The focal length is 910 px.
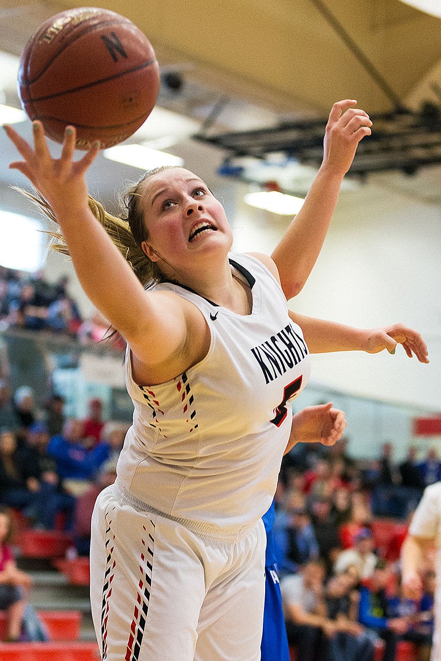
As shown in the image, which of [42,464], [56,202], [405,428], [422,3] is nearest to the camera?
[56,202]

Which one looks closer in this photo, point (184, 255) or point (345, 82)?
point (184, 255)

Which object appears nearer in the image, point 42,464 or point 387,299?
point 42,464

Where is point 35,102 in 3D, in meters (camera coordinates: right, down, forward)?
(-0.50, -0.61, 2.45)

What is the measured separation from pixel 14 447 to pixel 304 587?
11.5ft

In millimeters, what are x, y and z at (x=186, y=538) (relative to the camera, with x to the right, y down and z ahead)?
(-93, 571, 2499)

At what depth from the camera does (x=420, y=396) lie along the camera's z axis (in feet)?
57.1

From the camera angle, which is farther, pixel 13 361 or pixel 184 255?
pixel 13 361

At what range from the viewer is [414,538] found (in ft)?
19.2

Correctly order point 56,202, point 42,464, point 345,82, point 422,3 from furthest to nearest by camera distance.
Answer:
point 345,82 > point 42,464 > point 422,3 > point 56,202

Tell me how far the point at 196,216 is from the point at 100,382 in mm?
9575

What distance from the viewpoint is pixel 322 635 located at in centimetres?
934

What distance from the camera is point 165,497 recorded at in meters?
2.54

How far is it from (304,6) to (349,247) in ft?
22.4

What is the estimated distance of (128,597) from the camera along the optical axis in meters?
2.47

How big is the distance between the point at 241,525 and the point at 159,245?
0.84 m

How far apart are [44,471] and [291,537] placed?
2889mm

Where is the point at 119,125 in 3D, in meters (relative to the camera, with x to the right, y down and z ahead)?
(-0.28, -0.56, 2.51)

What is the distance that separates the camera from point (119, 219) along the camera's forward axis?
113 inches

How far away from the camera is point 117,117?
2.49m

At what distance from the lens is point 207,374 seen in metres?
2.42

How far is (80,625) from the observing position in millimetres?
9510

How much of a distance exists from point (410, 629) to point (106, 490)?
8969 millimetres
